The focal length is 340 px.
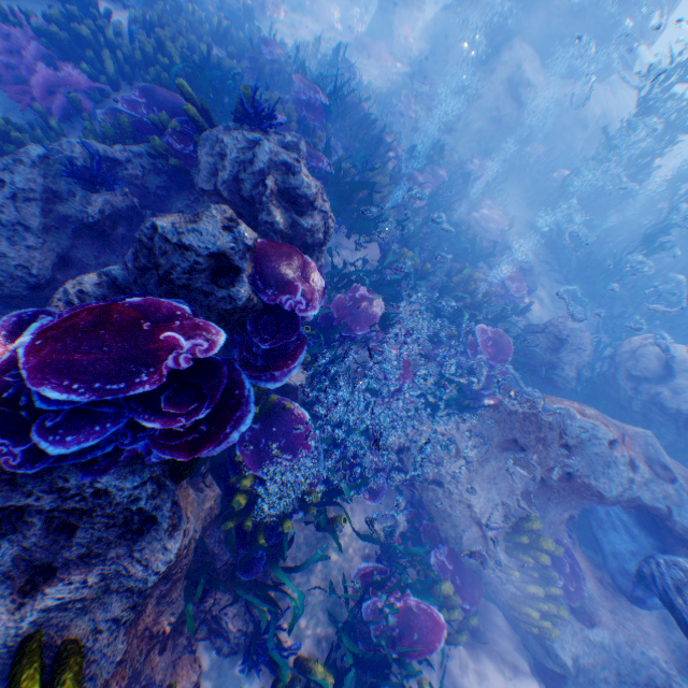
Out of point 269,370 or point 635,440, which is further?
point 635,440

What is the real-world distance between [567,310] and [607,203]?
5784mm

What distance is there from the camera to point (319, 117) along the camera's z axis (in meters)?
7.32

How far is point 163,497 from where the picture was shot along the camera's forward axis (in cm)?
247

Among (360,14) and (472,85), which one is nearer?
(472,85)

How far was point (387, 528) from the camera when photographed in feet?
19.5

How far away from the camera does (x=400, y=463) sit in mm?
6145

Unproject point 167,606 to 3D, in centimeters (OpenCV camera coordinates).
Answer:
(-157, 234, 306)

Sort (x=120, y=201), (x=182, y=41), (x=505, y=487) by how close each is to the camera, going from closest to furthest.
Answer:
(x=120, y=201) → (x=505, y=487) → (x=182, y=41)

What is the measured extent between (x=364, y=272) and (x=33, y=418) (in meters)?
6.02

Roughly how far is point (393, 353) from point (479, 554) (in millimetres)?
3510

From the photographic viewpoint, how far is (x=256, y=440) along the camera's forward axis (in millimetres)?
4203

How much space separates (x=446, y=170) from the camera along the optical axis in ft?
40.2

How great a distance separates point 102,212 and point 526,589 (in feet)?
25.9

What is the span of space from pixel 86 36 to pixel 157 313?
710 cm

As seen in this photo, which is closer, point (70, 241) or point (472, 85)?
point (70, 241)

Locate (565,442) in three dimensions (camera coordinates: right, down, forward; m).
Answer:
(3.33, 1.47, 5.16)

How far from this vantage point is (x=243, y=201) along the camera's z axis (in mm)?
4043

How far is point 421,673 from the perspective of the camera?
15.5 feet

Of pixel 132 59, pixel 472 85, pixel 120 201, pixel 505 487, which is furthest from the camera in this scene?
pixel 472 85

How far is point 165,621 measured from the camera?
3047 millimetres

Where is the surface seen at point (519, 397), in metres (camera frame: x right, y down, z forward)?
(2.86, 0.87, 5.59)

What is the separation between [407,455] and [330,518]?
164 cm
